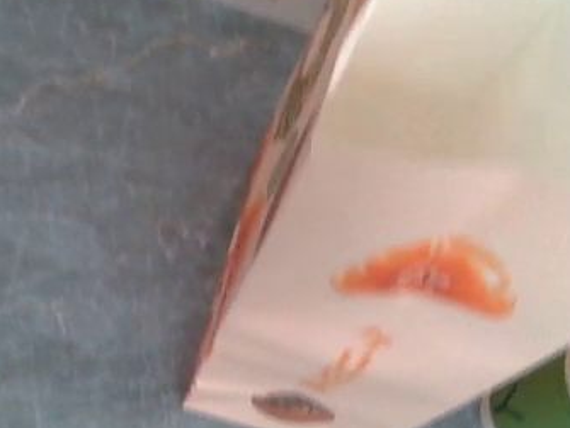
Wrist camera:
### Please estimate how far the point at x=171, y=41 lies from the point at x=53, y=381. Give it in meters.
approx 0.281 m

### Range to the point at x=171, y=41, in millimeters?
Maybe 524 mm.

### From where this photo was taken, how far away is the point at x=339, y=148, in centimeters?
That's 17.8 cm.

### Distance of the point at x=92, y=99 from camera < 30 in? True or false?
True

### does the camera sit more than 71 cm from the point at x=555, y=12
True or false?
False

